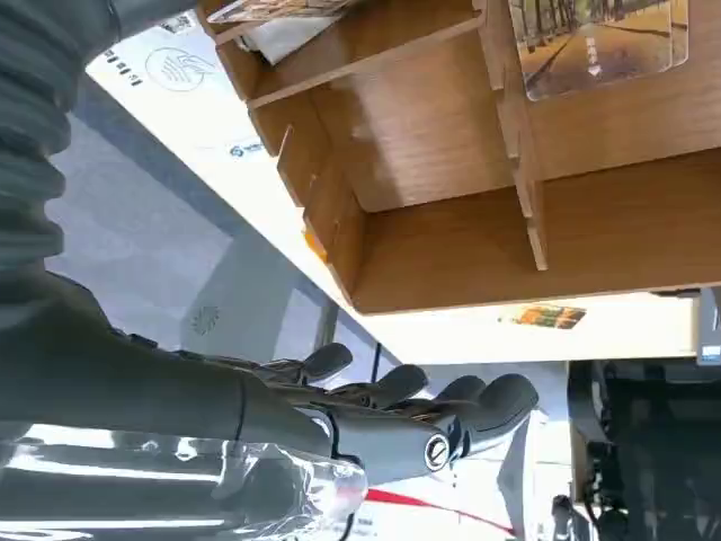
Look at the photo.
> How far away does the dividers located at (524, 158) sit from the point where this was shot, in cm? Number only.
18.4
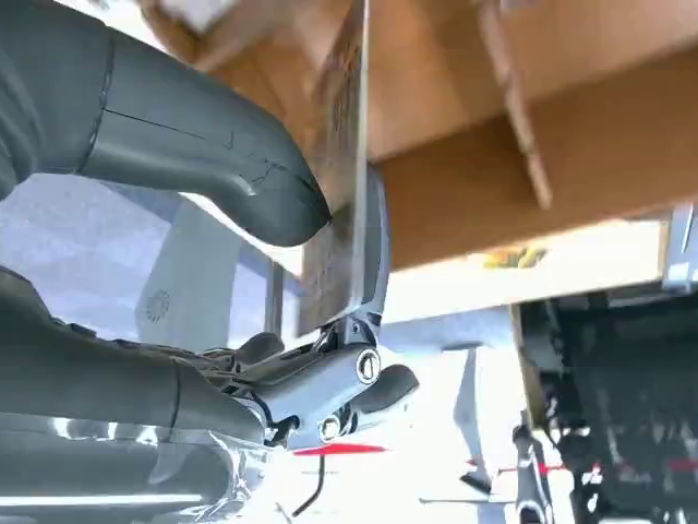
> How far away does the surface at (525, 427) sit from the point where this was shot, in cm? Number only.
189.7
